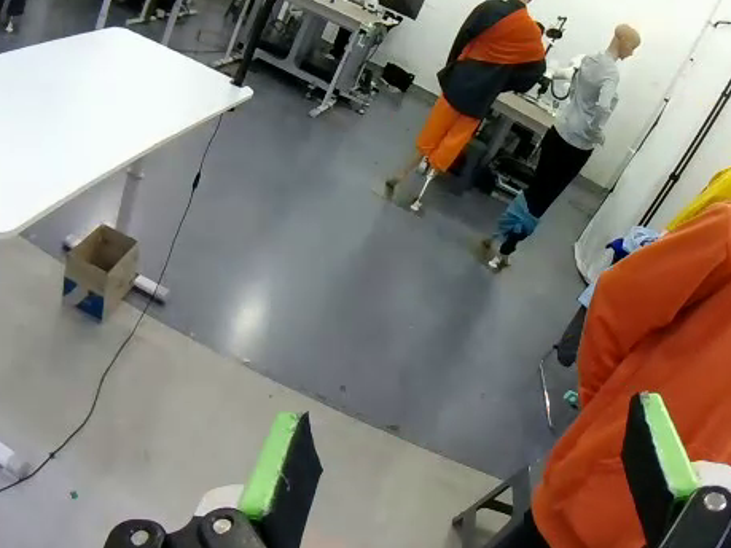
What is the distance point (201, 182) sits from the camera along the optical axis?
297.1 cm

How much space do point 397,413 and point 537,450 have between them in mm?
641

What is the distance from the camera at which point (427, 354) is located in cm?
256.2

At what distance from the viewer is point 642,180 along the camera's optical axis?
3764mm

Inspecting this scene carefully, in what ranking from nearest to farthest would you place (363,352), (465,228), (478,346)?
(363,352), (478,346), (465,228)

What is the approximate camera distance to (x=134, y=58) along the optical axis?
5.411 feet

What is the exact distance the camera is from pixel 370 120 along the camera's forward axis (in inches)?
190.41

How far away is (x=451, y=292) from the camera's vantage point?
308.9 centimetres

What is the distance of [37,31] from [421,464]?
3.98m

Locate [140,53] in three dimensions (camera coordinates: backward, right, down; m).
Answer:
(-1.699, -0.752, -0.710)

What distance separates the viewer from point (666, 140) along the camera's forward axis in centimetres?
360.2

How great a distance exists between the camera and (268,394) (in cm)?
202.3

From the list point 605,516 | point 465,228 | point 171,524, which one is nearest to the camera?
point 605,516

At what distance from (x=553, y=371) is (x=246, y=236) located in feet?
5.42

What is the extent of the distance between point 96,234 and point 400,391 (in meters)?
1.33

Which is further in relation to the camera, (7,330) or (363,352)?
(363,352)

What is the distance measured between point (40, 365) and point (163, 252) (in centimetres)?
84.6

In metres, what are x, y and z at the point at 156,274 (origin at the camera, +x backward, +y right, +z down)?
(-2.277, -0.865, 0.006)

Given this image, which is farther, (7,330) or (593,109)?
(593,109)

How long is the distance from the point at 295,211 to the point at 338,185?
21.40 inches

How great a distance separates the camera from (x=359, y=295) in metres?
2.74

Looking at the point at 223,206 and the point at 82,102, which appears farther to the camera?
the point at 223,206

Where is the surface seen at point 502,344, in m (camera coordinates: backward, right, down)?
(-2.850, 0.693, 0.364)
